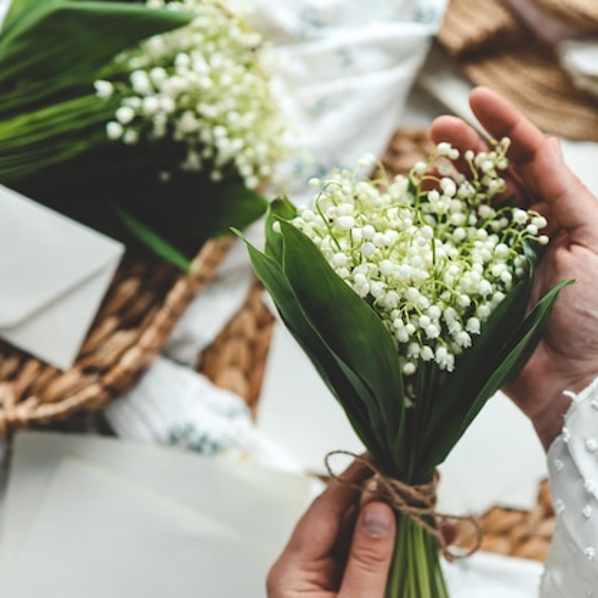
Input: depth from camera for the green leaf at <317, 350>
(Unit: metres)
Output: Its depth is about 0.658 m.
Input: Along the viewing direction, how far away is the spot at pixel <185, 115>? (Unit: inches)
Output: It's 30.8 in away.
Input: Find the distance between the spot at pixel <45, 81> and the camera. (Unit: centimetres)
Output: It's about 77.8 cm away.
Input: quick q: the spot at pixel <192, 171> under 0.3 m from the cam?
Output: No
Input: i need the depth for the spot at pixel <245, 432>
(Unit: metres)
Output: The spot at pixel <245, 432> sits about 0.862 m away.
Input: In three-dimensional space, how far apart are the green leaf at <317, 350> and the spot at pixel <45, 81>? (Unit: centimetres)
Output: roughly 26.2 cm
